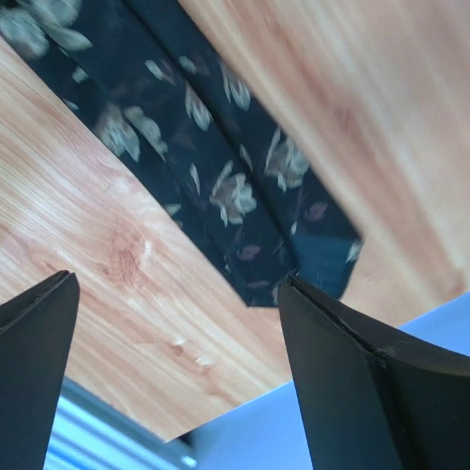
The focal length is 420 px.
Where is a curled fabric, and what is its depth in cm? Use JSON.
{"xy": [123, 56], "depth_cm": 19.3}
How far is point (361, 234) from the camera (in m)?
0.241
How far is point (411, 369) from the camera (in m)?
0.065
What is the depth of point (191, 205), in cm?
23.3
